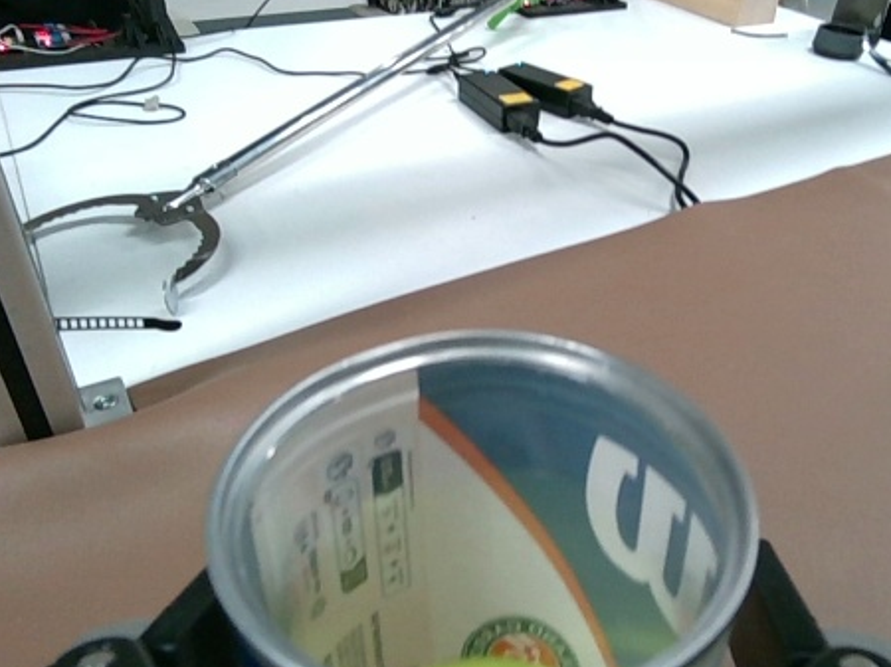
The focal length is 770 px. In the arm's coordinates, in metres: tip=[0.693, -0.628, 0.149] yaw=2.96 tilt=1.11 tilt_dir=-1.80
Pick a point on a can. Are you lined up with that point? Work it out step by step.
Can: at (460, 493)
Where the gripper would land if lowered vertically: (501, 626)
Error right in the image: about -0.010 m
Error up in the image: about 0.011 m
Image right, in the arm's axes = (cos(yaw), sin(yaw)) = (cos(2.96), sin(2.96)) = (-0.984, 0.181)
Image up, in the arm's axes = (-sin(yaw), cos(yaw)) = (-0.181, -0.984)
Move = error right * image right + error up * image up = -0.010 * (-0.984, 0.181) + 0.011 * (-0.181, -0.984) = (0.008, -0.013) m
Goal = tip + move = (0.693, -0.628) + (0.008, -0.013) = (0.701, -0.641) m
Distance to move = sqrt(0.008^2 + (-0.013)^2) = 0.015 m
Lined up (within 0.02 m)? 0.015 < 0.02, so yes
